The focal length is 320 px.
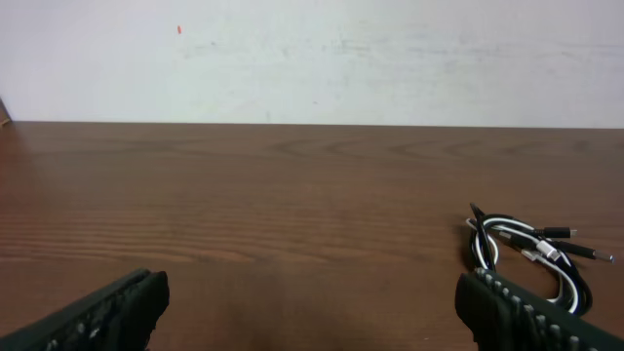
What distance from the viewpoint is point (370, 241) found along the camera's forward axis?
0.349 meters

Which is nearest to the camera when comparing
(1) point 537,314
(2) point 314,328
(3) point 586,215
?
(1) point 537,314

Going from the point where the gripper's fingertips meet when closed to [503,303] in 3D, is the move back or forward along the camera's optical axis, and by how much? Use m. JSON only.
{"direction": "back", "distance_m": 0.017}

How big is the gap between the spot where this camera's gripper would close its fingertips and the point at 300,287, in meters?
0.212

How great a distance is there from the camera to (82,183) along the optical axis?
1.421 ft

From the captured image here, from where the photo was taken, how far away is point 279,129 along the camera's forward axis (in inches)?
23.53

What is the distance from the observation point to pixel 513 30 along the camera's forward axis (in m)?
0.540

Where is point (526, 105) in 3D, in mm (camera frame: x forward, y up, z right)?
(607, 136, 411)

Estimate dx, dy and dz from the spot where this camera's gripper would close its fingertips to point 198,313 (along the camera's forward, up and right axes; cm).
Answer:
(17.4, -8.4, -9.8)

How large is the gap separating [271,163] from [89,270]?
10.41 inches

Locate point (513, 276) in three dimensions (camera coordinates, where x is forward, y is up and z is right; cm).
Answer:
(31.0, -9.9, 19.7)

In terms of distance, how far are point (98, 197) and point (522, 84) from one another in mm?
718

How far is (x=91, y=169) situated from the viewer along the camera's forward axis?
1.529ft

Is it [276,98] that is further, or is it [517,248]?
[276,98]

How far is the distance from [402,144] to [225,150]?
0.300 metres

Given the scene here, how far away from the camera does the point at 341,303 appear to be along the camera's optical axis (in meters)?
0.280

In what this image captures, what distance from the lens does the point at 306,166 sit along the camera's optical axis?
1.584 ft

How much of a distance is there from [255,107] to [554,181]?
0.503 meters

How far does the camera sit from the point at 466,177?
18.28 inches

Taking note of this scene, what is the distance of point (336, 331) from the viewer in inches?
10.19

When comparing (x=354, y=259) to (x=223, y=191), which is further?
(x=223, y=191)

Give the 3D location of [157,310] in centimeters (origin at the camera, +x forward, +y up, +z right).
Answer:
(9.9, -4.2, -4.9)

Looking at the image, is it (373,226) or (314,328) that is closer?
(314,328)

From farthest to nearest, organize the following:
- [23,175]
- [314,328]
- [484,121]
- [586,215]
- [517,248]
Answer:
[484,121] → [23,175] → [586,215] → [517,248] → [314,328]

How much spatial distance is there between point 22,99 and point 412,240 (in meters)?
0.732

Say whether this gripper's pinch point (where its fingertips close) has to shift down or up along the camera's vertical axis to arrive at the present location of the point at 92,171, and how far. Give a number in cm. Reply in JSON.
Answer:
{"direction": "up", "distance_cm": 4.1}

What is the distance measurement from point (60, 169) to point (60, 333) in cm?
52.1
